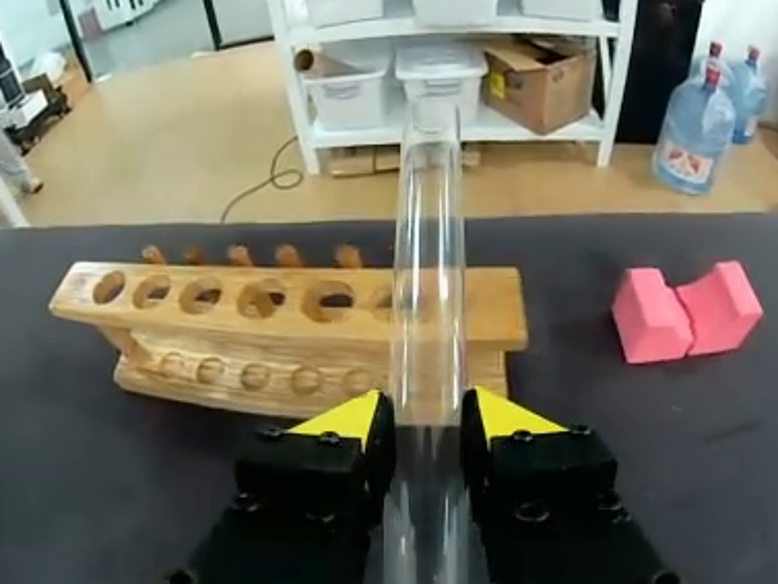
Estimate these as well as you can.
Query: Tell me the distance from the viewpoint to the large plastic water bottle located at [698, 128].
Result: roughly 51.5 inches
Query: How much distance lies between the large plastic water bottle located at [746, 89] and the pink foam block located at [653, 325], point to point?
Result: roughly 76.7 inches
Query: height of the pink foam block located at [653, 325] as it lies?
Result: roughly 1.5 inches
